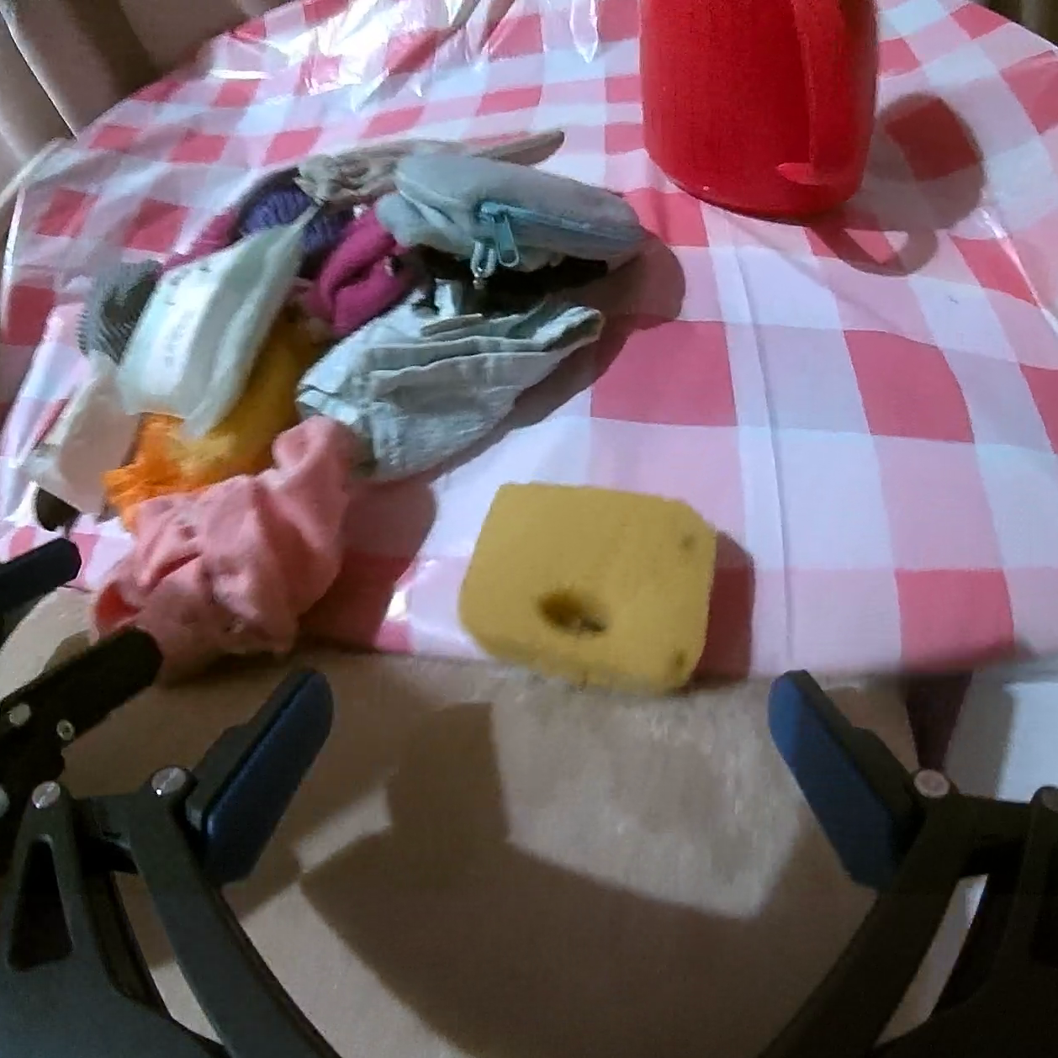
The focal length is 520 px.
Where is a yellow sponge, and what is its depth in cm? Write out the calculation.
Position in the image: (591, 589)
Edges: (467, 567), (710, 604)
Apparent size = √((710 - 467)² + (604 - 567)²) = 246 px
True size ≈ 6.7 cm
Distance = focal length · true size / apparent size = 520 · 6.7 / 246 = 14.2 cm
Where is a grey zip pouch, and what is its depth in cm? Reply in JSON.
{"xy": [517, 214], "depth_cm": 15.0}
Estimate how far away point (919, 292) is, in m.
0.20
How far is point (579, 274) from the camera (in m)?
0.19
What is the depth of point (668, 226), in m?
0.23
